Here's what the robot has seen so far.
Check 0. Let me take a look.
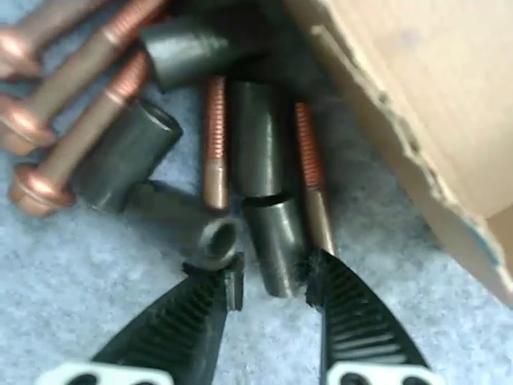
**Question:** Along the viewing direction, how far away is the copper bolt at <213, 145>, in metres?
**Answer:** 0.111m

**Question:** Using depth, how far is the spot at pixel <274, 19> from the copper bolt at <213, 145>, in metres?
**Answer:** 0.041m

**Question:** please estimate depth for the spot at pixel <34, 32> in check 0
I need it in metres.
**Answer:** 0.097m

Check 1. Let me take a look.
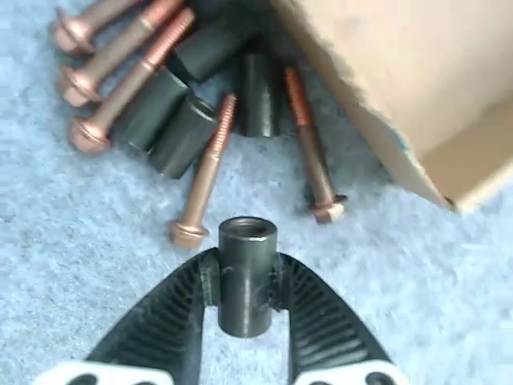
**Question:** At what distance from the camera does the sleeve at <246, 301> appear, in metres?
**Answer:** 0.112m

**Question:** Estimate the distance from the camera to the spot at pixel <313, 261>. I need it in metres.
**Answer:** 0.188m

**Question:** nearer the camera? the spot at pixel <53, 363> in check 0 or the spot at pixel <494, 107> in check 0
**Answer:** the spot at pixel <494, 107> in check 0

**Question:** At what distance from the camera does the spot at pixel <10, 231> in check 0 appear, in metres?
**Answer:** 0.125m

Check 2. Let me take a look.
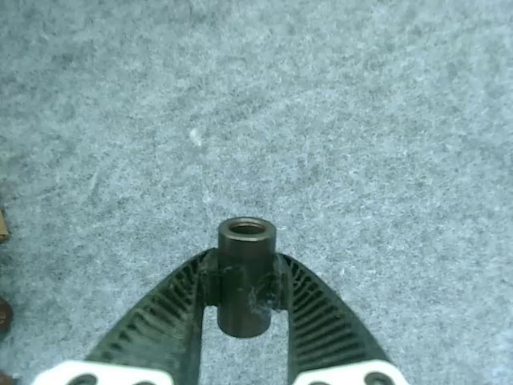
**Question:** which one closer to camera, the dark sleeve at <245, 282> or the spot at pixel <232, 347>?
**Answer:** the dark sleeve at <245, 282>

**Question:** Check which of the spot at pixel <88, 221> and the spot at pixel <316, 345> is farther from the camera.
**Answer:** the spot at pixel <88, 221>

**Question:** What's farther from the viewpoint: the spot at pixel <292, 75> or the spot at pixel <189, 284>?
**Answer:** the spot at pixel <292, 75>

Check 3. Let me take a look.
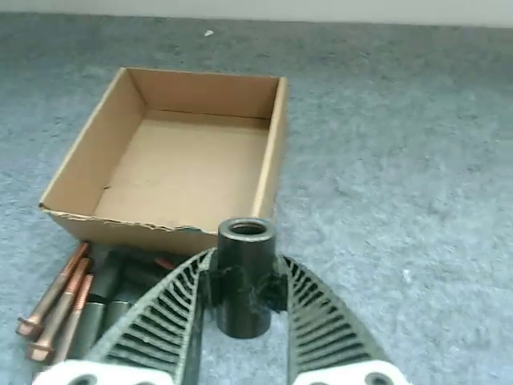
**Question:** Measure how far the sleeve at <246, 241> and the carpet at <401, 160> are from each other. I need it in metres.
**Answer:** 0.240m

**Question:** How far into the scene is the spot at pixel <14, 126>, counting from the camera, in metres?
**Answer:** 0.375m

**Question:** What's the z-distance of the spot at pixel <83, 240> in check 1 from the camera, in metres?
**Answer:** 0.179m

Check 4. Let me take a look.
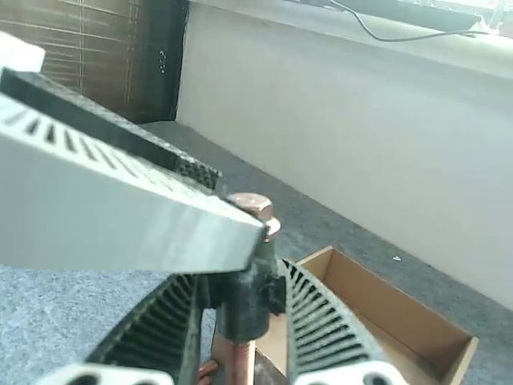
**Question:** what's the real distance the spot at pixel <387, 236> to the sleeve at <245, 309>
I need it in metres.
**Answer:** 0.437m

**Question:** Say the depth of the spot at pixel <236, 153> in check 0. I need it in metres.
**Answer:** 0.111m

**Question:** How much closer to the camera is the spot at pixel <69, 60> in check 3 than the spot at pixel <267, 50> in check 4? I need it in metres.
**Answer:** 0.156m

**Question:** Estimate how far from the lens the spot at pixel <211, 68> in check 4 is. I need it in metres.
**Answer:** 0.690m

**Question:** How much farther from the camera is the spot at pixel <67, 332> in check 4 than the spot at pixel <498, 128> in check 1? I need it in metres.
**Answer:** 0.131m

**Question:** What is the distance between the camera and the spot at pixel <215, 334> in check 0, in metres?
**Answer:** 0.098m

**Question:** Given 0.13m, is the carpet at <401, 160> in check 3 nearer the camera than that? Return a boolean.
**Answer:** false

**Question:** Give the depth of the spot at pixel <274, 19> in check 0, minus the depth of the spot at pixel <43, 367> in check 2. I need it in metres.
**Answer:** -0.065m

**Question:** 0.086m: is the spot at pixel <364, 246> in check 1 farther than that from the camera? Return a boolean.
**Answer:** true

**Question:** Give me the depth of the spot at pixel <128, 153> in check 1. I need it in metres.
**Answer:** 0.171m

